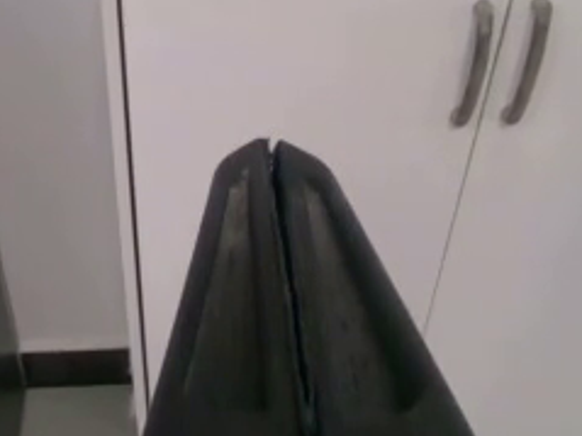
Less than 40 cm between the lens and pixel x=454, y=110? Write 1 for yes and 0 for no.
0
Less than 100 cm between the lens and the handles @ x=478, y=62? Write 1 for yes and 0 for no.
1
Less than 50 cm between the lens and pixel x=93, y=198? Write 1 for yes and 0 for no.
0
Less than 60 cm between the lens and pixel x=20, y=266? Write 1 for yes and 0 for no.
0
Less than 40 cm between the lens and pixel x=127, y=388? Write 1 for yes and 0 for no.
0
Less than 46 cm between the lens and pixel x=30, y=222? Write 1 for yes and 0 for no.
0
